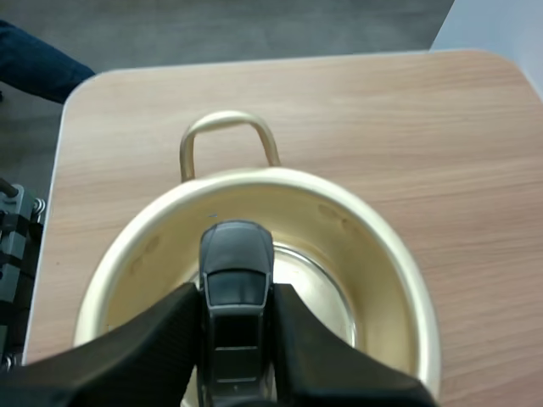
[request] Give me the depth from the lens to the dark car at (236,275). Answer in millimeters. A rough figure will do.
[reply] 106 mm
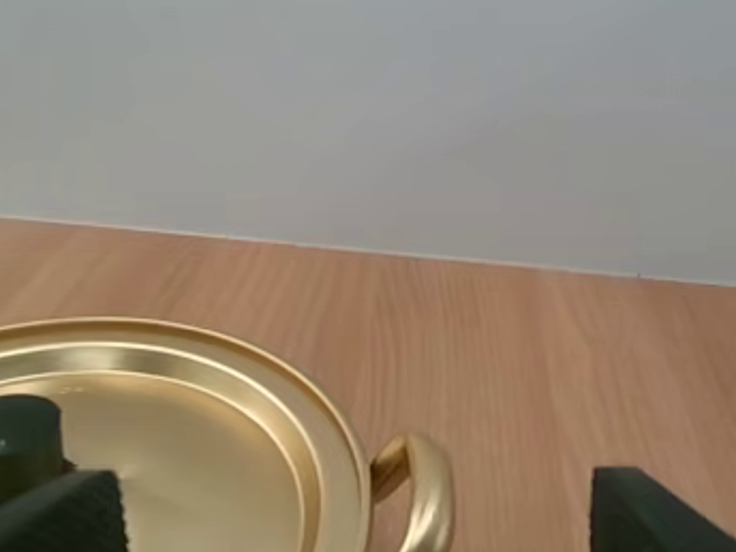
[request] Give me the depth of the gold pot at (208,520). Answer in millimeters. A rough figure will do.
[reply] 239 mm
